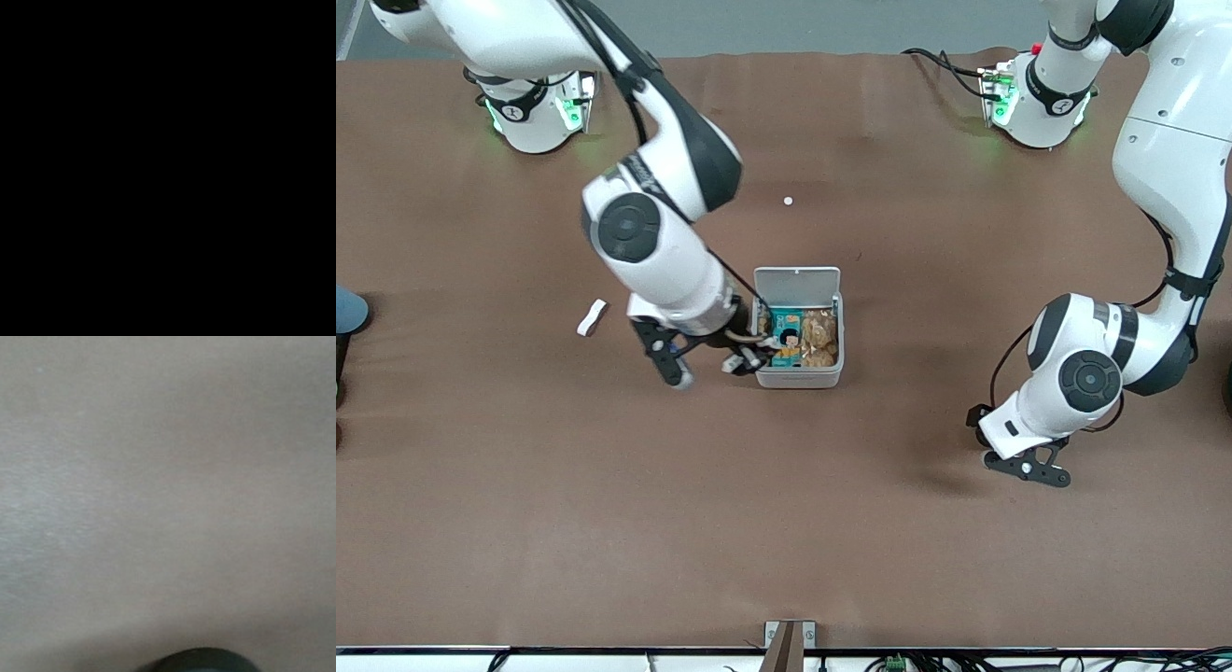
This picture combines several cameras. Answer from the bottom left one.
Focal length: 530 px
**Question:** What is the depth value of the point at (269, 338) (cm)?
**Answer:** 15.4

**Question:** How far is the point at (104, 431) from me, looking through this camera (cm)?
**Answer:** 16.0

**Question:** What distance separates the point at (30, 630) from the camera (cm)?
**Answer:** 16.7

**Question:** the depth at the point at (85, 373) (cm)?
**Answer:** 15.9

